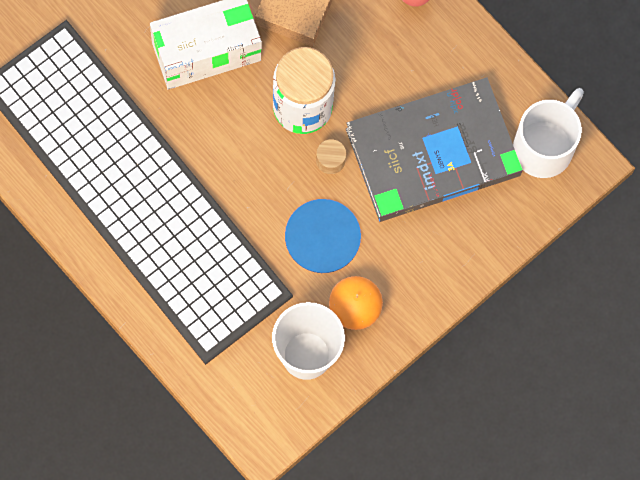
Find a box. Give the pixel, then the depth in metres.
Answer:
(205, 42), 2.961 metres

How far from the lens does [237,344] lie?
2.943 m

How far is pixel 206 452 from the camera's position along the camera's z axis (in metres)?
3.519

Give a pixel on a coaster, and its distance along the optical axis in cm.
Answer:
[322,236], 297.5 cm

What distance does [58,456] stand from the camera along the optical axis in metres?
3.513

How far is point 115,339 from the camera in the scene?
11.671 feet

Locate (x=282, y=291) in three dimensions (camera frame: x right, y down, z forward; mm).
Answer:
(-44, 60, 2946)

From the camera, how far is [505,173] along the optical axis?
2.980 metres

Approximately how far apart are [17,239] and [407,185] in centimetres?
81.8

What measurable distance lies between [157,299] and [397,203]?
303 mm

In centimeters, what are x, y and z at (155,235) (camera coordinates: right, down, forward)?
(-19.2, -0.5, 295.7)

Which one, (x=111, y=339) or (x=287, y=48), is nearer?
(x=287, y=48)

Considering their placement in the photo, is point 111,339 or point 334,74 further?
point 111,339

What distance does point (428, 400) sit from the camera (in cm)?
354.7

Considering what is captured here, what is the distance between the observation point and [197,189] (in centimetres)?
297.5

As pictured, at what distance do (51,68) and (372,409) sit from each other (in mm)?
797

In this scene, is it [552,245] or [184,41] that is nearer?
[184,41]

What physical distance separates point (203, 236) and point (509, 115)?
0.396 m

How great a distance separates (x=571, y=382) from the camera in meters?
3.558
